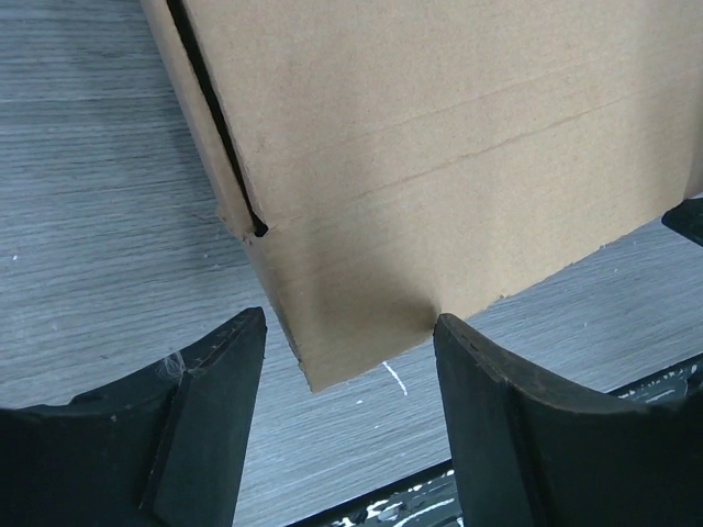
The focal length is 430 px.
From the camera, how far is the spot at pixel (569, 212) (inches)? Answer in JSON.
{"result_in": 6.7}
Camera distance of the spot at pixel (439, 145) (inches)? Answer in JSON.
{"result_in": 5.4}
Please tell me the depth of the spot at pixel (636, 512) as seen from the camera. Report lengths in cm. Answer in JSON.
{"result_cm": 4.9}
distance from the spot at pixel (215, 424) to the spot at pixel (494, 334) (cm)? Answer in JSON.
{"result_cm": 21.3}
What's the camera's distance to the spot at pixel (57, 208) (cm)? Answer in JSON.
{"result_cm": 15.9}
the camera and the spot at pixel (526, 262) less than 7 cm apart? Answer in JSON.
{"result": false}
